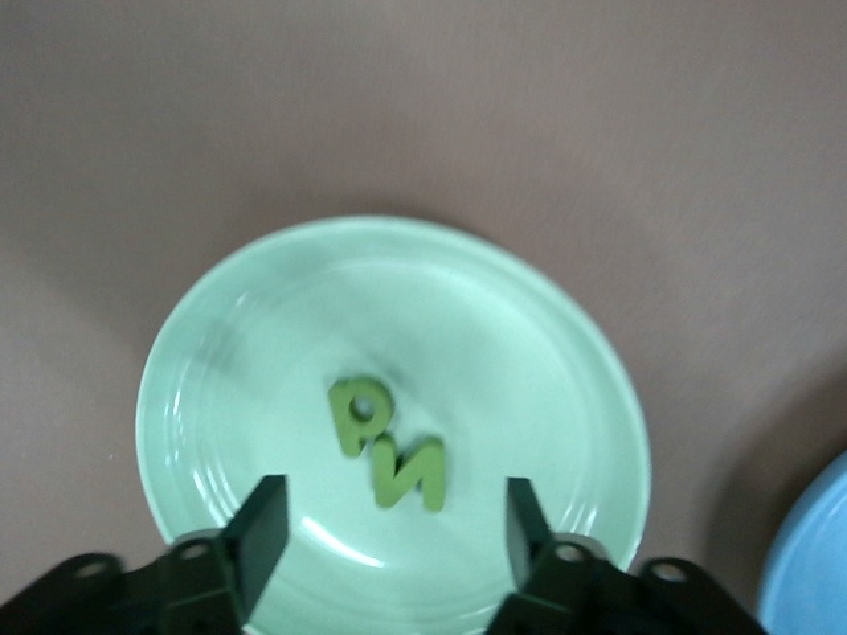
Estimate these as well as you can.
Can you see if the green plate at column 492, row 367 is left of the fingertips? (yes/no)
no
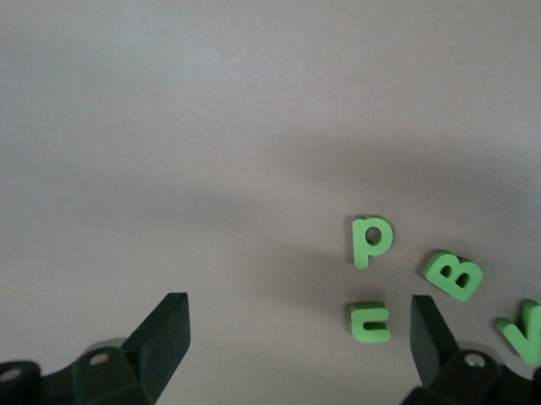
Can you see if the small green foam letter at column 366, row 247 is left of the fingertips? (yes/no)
no
